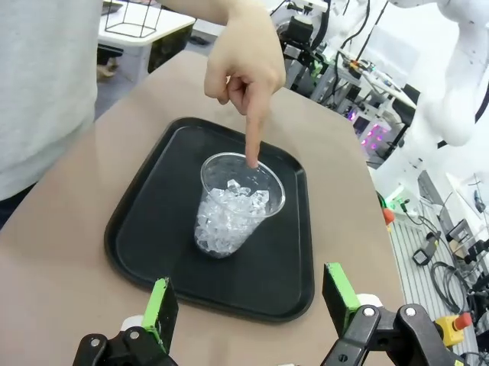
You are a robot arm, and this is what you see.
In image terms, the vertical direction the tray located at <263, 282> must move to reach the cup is up.
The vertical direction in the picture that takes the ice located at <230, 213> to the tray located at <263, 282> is down.
